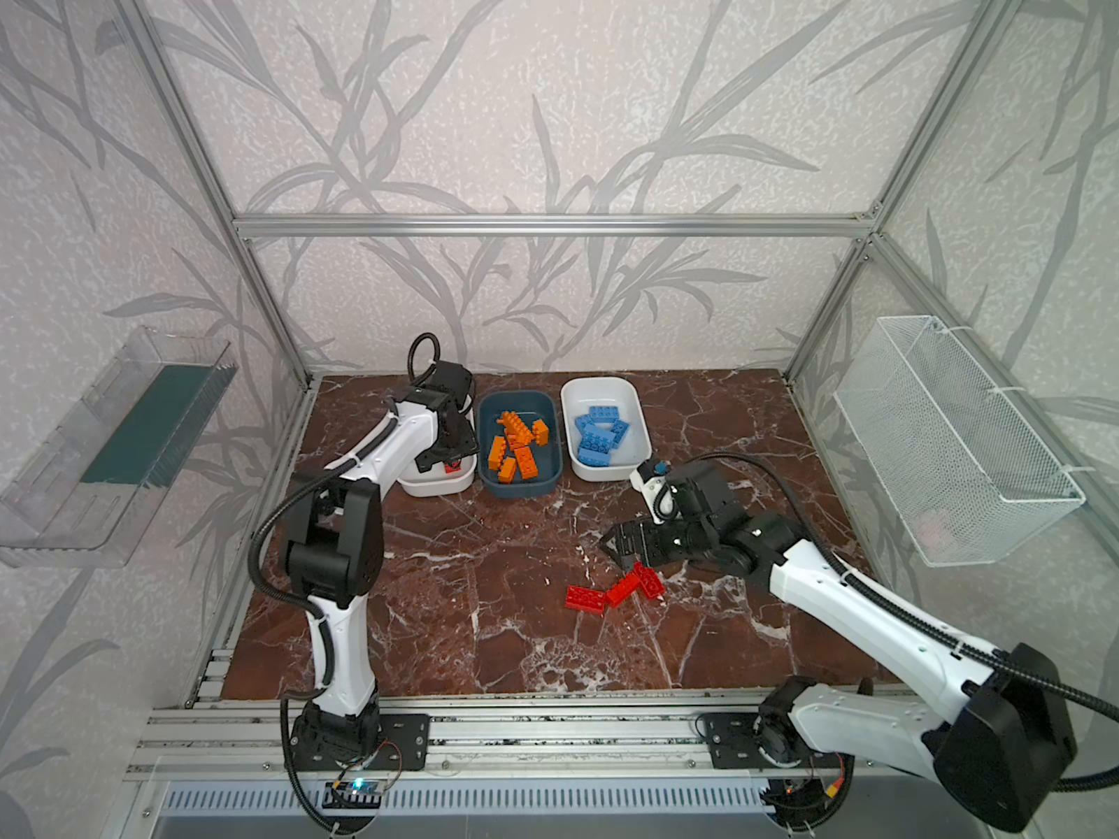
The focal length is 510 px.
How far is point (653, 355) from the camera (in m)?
1.241
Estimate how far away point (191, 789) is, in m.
0.714
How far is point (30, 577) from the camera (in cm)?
59.9
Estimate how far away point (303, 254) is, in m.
1.024
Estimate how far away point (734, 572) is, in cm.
57.8
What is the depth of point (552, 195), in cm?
94.2
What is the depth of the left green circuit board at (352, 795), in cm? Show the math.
Edge pixels: (323, 795), (381, 795)
Physical span ~ 7.9 cm
Span in pixels = 381 - 323 = 58 px
Distance = focal length * physical span / span in pixels = 510 * 7.9 / 58 = 69.5 cm
